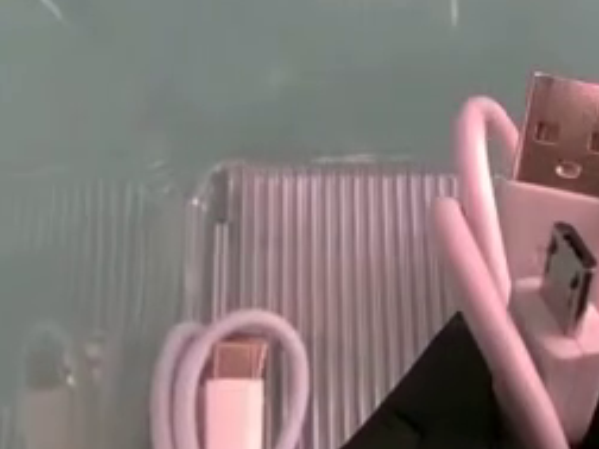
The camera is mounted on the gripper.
Where along the depth axis is the surface at (55, 110), counting from the camera? Round it. Answer in a sentence.
The distance from the camera to the surface at (55, 110) is 19 cm.
Where along the depth axis is the surface at (98, 276), counting from the camera? Round it. Answer in a sentence.
The distance from the camera to the surface at (98, 276) is 18 cm.
Where along the depth axis is the surface at (5, 248), counting from the camera? Round it. Answer in a sentence.
The distance from the camera to the surface at (5, 248) is 18 cm.
Where along the depth axis is the surface at (324, 435), counting from the camera? Round it. Answer in a sentence.
The distance from the camera to the surface at (324, 435) is 16 cm.
Where along the depth axis is the surface at (319, 136), counting from the camera? Round it. Answer in a sentence.
The distance from the camera to the surface at (319, 136) is 18 cm.
Where along the depth axis is the surface at (222, 338), counting from the camera? Round it. Answer in a sentence.
The distance from the camera to the surface at (222, 338) is 15 cm.
Please compute the straight-line distance between the surface at (196, 312) and the surface at (324, 435). Round it. Answer in a sentence.
The surface at (196, 312) and the surface at (324, 435) sit about 4 cm from each other.
Let me know the depth of the surface at (196, 312). Round it. Answer in a sentence.
The camera sees the surface at (196, 312) at a depth of 17 cm.
